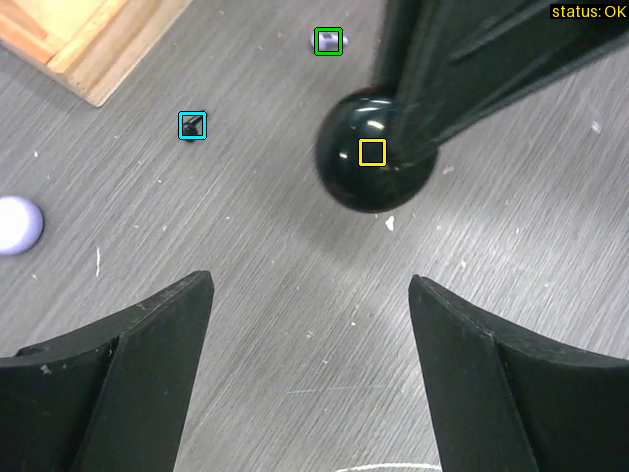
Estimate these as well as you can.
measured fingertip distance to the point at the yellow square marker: 0.054 metres.
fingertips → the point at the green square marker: 0.266 metres.
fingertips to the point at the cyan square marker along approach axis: 0.201 metres.
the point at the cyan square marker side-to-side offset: Left: 0.104 metres.
